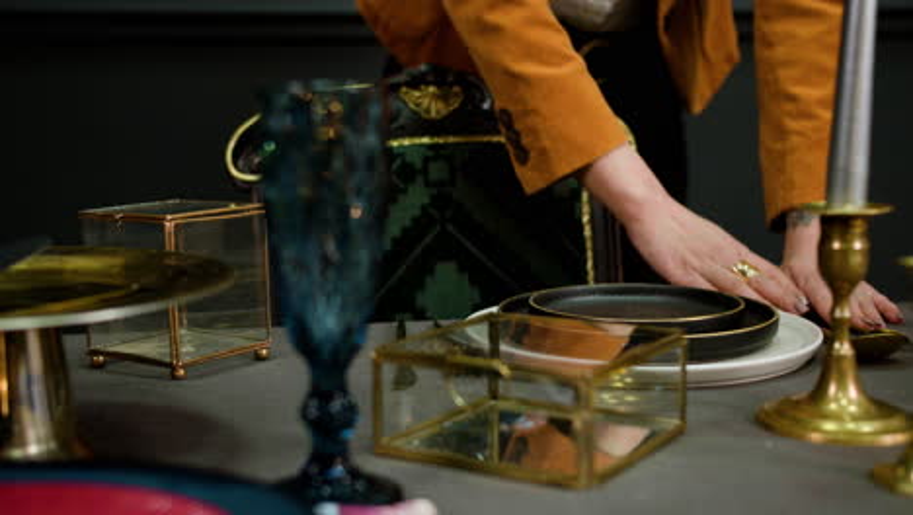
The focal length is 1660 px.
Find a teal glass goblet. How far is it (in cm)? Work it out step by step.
Pixel: (326, 260)
Endpoints: (318, 80), (342, 502)
Apparent span = √((342 − 318)² + (502 − 80)²) = 423 px
Actual span ≈ 23.4 cm
Depth = focal length × actual span ÷ apparent span = 1660 × 23.4 ÷ 423 = 91.8 cm
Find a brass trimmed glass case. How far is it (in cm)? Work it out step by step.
Pixel: (529, 396)
Endpoints: (373, 400), (685, 393)
Apparent span = √((685 − 373)² + (400 − 393)²) = 312 px
Actual span ≈ 19.8 cm
Depth = focal length × actual span ÷ apparent span = 1660 × 19.8 ÷ 312 = 105.3 cm
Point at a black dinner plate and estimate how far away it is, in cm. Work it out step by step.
Pixel: (705, 342)
Endpoints: (498, 309), (773, 336)
Apparent span = √((773 − 498)² + (336 − 309)²) = 276 px
Actual span ≈ 19.8 cm
Depth = focal length × actual span ÷ apparent span = 1660 × 19.8 ÷ 276 = 119.1 cm
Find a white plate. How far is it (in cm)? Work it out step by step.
Pixel: (738, 367)
Endpoints: (476, 336), (820, 344)
Apparent span = √((820 − 476)² + (344 − 336)²) = 344 px
Actual span ≈ 24.8 cm
Depth = focal length × actual span ÷ apparent span = 1660 × 24.8 ÷ 344 = 119.7 cm
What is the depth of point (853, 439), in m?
1.04
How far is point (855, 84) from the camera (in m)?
1.02
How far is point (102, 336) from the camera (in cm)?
127.6
